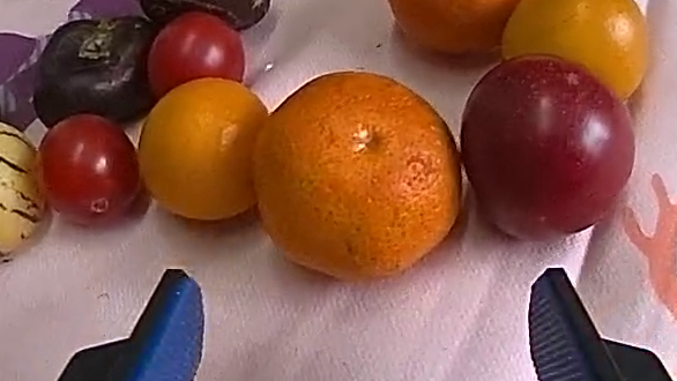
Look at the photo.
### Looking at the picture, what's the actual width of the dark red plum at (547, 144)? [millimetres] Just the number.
38

